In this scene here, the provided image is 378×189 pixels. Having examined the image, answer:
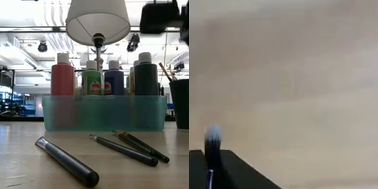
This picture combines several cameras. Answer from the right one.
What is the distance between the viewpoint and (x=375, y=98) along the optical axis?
18.8cm

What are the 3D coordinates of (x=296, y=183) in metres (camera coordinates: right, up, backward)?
(0.006, -0.047, -0.187)

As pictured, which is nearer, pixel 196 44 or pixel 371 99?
pixel 196 44

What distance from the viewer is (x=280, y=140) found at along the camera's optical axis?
182 mm

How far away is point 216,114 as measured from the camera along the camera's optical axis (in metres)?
0.17

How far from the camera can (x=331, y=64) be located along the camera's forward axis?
7.15 inches

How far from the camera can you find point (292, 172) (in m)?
0.19

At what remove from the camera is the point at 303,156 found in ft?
0.61

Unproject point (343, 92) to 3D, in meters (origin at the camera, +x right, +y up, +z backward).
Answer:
(0.028, 0.001, -0.185)

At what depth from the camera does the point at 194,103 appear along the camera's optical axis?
0.17 m

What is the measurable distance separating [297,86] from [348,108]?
2.8cm

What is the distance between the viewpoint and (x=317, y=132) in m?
0.18

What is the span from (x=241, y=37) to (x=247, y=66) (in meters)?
0.01

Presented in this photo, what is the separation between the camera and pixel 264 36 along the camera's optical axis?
0.17 meters

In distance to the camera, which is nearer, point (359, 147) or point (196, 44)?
point (196, 44)

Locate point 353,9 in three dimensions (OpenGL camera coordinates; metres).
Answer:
(0.031, 0.040, -0.180)

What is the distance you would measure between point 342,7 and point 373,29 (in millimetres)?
18

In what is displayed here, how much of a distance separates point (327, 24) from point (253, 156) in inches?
2.94

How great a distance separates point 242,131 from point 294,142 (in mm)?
27
